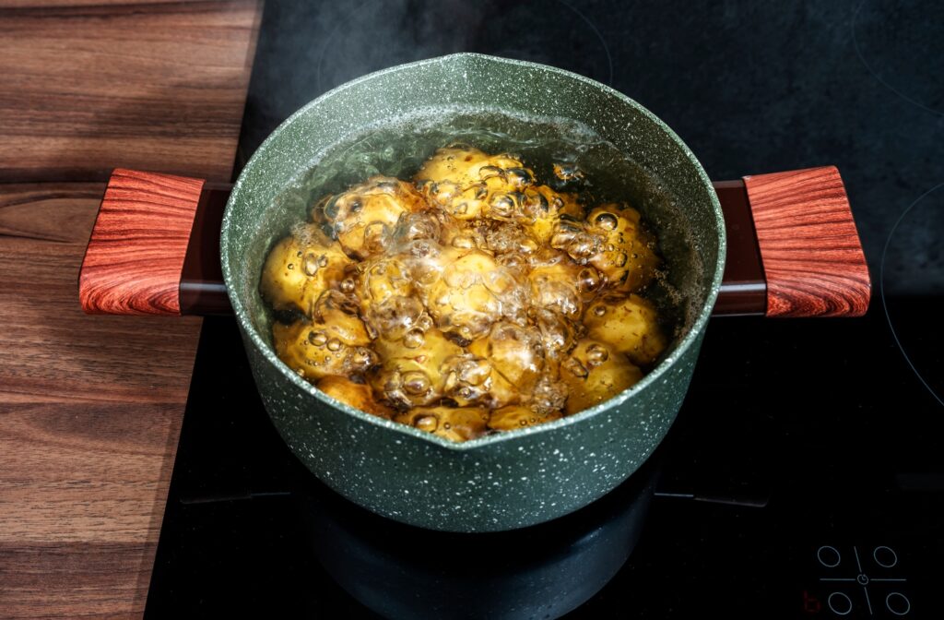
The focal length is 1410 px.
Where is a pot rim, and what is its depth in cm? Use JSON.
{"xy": [507, 434], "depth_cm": 51.7}
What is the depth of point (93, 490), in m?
0.661
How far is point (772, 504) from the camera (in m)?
0.638
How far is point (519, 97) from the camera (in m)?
0.666
